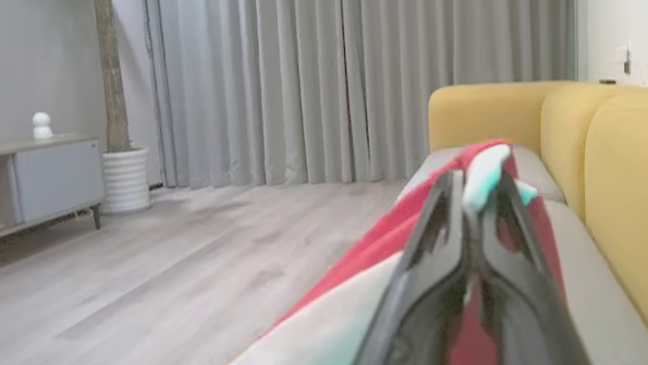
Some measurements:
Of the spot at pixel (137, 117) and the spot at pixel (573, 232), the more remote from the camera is the spot at pixel (137, 117).
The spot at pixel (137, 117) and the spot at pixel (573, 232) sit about 3.37 meters from each other.
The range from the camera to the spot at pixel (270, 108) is 3.94 meters.
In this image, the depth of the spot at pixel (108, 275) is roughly 2.41 meters.
